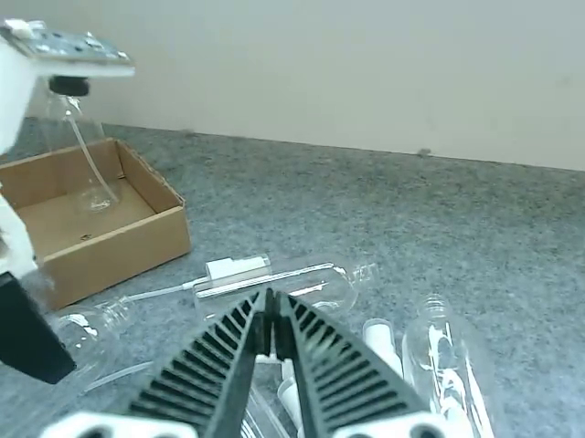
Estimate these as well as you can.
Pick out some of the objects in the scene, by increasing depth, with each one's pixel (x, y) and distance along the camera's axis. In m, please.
1. clear plastic bottle: [445, 359], 0.235 m
2. clear plastic bottle: [90, 334], 0.252 m
3. cardboard box: [84, 255], 0.257 m
4. clear plastic bottle: [331, 284], 0.284 m
5. clear plastic bottle: [84, 173], 0.339 m

